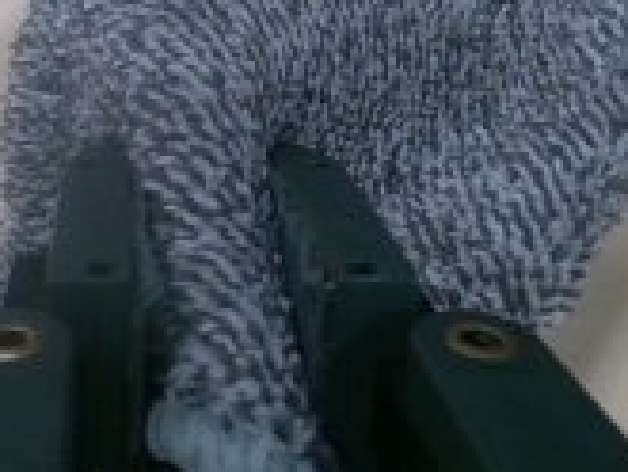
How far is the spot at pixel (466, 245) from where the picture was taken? 4.3 inches
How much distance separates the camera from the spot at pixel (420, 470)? 2.9 inches
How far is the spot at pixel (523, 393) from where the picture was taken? 2.7 inches
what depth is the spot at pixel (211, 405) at 3.0 inches
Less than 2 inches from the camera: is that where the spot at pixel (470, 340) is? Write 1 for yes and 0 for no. 0
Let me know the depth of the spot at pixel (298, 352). 3.3 inches
